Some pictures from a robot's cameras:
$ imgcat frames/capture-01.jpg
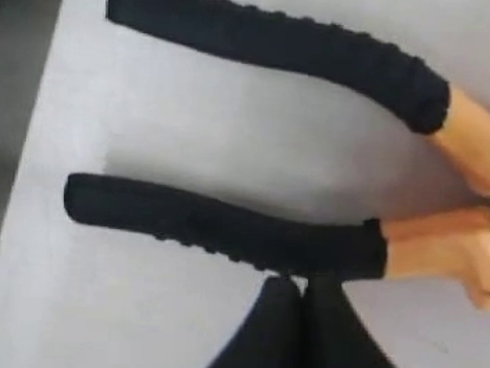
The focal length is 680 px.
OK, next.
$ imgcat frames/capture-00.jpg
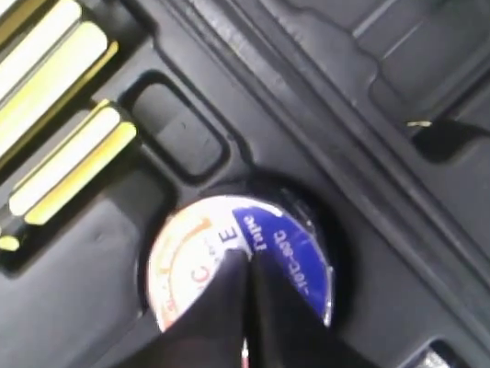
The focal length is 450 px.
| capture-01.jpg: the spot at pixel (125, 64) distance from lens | 148mm |
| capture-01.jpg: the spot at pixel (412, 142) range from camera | 149mm |
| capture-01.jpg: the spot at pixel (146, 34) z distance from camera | 135mm |
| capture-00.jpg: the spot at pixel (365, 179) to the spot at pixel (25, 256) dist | 97mm |
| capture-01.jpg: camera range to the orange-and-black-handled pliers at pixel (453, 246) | 139mm |
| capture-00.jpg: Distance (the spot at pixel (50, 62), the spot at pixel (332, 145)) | 80mm |
